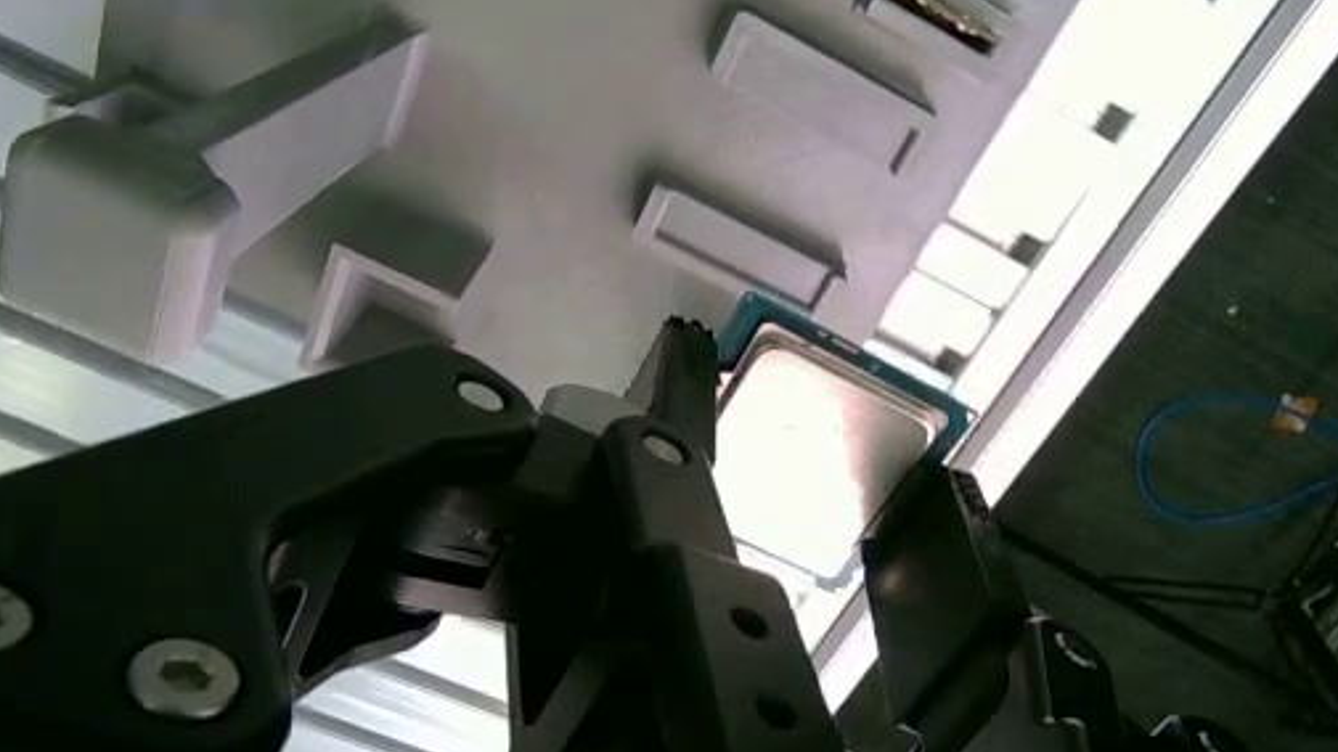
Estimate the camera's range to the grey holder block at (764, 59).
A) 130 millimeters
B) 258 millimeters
B
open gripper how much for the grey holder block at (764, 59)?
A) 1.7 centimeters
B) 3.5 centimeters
A
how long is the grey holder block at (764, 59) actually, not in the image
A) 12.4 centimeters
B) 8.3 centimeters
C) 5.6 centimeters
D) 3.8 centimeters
C
